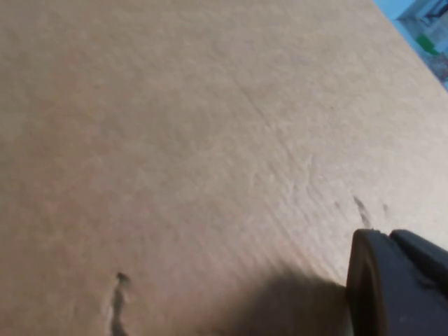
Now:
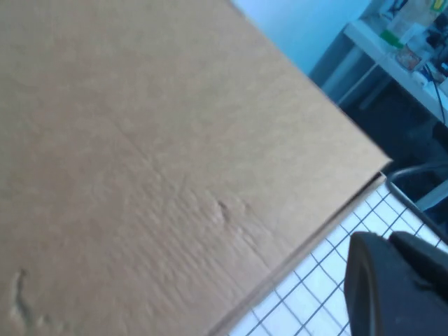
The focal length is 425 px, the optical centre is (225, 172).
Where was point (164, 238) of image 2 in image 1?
[299, 240]
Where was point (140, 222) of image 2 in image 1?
[269, 215]
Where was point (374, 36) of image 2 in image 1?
[410, 39]
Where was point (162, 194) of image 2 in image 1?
[292, 178]
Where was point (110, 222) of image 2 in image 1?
[234, 210]
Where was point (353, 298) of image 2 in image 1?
on the gripper
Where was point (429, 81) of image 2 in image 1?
out of view
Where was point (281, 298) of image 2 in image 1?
hidden
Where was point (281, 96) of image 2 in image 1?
[402, 75]
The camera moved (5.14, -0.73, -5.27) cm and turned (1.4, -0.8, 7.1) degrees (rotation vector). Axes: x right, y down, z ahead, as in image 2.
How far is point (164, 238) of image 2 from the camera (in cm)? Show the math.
In image 1: (299, 240)
Lens distortion: small
Corrected for the turn = (299, 240) rotated by (-1.4, 0.8, -7.1) degrees = (314, 241)
Shift in x = 314 - 164 = 150 px
Pixels from centre = 314 - 225 = 89 px
Depth = (focal length * move right - pixels from centre * move ahead) / shift = (425 * 5.14 - 89 * (-5.27)) / 150 = (2184.5 - (-469.03)) / 150 = 2653.53 / 150 = 17.7 cm
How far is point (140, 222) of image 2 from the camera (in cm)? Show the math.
In image 1: (269, 215)
Lens distortion: small
Corrected for the turn = (269, 215) rotated by (-1.4, 0.8, -7.1) degrees = (281, 219)
Shift in x = 281 - 140 = 141 px
Pixels from centre = 281 - 225 = 56 px
Depth = (focal length * move right - pixels from centre * move ahead) / shift = (425 * 5.14 - 56 * (-5.27)) / 141 = (2184.5 - (-295.12)) / 141 = 2479.62 / 141 = 17.6 cm
